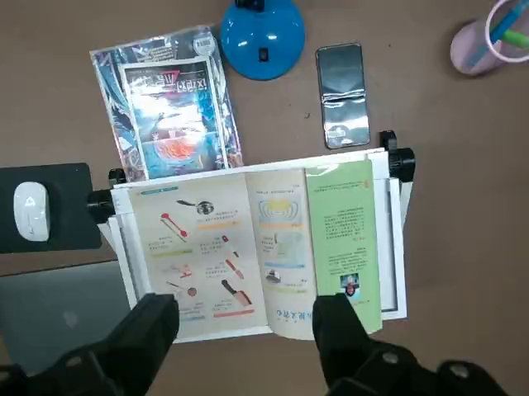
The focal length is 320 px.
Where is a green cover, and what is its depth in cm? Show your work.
Location: (339, 187)
Opposite edges: (314, 251), (376, 246)
Size in pixels = √((376 − 314)² + (251 − 246)²) = 62 px
Actual size ≈ 8.5 cm
Depth = focal length × actual size ÷ size in pixels = 320 × 8.5 ÷ 62 = 43.9 cm
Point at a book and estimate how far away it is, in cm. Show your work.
Location: (245, 247)
Opposite edges: (146, 268), (376, 246)
Size in pixels = √((376 − 146)² + (268 − 246)²) = 231 px
Actual size ≈ 33.0 cm
Depth = focal length × actual size ÷ size in pixels = 320 × 33.0 ÷ 231 = 45.7 cm
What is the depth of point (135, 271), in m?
0.479
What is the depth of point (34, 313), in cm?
62.4
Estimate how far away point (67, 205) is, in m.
0.588
